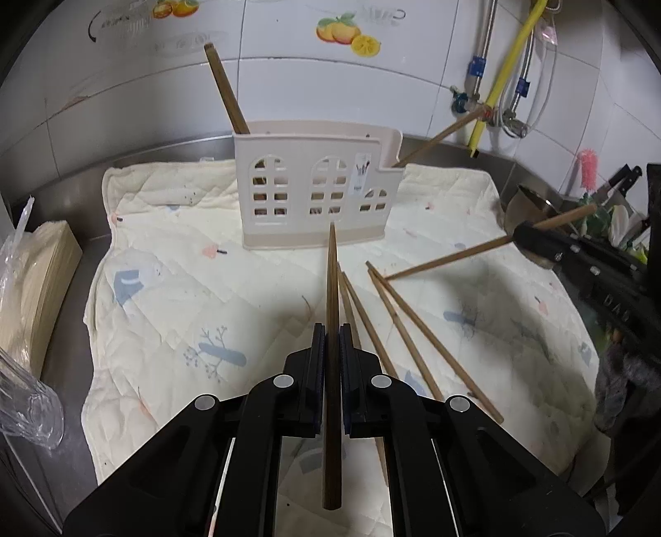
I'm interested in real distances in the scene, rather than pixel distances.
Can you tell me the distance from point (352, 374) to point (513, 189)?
0.694m

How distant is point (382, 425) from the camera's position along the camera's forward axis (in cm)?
6.2

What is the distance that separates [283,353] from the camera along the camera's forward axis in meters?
0.216

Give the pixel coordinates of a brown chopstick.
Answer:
(331, 289)

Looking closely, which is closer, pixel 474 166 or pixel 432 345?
pixel 432 345

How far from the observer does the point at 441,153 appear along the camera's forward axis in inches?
16.55

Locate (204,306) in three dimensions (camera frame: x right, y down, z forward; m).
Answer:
(-0.131, 0.040, 0.235)

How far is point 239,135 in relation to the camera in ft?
0.660

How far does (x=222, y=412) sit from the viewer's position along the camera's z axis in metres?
0.063

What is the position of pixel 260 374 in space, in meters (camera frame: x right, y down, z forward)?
(-0.062, 0.091, 0.198)

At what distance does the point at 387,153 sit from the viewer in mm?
306

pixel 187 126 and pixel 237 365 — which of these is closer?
pixel 237 365

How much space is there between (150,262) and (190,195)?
107 mm

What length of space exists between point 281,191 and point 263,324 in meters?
0.137

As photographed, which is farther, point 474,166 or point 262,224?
point 474,166

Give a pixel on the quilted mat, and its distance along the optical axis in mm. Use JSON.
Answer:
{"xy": [174, 298], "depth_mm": 233}

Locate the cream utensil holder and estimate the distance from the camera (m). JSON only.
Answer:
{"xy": [314, 194], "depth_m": 0.269}

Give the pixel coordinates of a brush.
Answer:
[588, 170]

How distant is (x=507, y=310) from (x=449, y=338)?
119 millimetres

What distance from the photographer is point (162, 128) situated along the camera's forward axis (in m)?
0.258

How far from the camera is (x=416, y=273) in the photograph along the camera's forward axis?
31.0 cm
